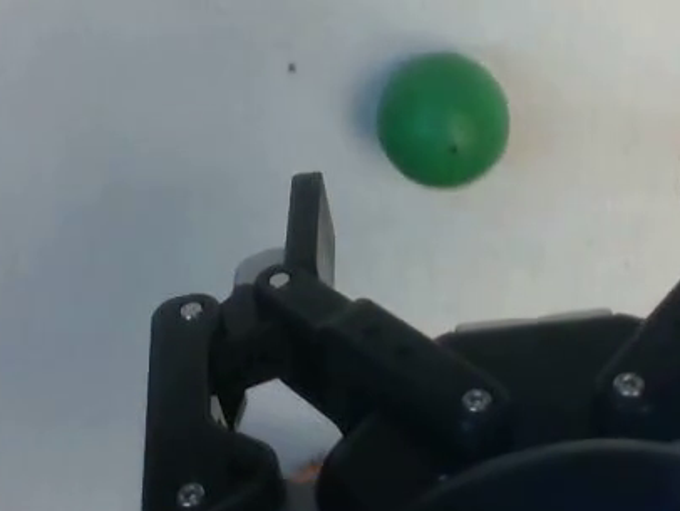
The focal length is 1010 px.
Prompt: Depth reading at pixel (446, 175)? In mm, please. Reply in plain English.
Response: In camera coordinates, pixel (446, 175) has a depth of 331 mm.

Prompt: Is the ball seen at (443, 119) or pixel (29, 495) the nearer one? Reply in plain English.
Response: Comparing the ball seen at (443, 119) and pixel (29, 495), the smaller distance from the camera belongs to the ball seen at (443, 119).

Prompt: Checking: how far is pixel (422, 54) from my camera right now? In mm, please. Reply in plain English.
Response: Pixel (422, 54) has a depth from the camera of 350 mm.

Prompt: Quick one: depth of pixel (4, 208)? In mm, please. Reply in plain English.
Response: From the viewpoint of this photo, pixel (4, 208) is 394 mm away.

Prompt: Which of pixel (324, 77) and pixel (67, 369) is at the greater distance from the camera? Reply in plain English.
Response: Seen from the camera, of pixel (324, 77) and pixel (67, 369) the further one is pixel (67, 369).

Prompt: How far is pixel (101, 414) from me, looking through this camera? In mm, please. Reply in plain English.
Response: Pixel (101, 414) has a depth from the camera of 449 mm.

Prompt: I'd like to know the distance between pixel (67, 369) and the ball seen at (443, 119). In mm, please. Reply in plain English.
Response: The vector from pixel (67, 369) to the ball seen at (443, 119) has a length of 208 mm.

